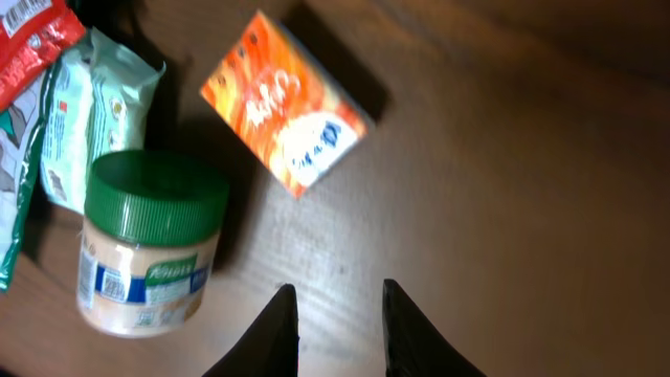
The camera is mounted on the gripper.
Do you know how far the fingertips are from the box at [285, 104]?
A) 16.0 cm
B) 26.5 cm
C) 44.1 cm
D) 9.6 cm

D) 9.6 cm

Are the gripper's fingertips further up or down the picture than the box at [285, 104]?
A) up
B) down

B) down

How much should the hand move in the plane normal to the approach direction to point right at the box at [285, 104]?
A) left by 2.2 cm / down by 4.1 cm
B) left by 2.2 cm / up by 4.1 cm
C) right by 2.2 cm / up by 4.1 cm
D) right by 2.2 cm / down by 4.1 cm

B) left by 2.2 cm / up by 4.1 cm

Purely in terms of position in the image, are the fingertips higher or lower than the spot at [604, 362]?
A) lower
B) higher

B) higher

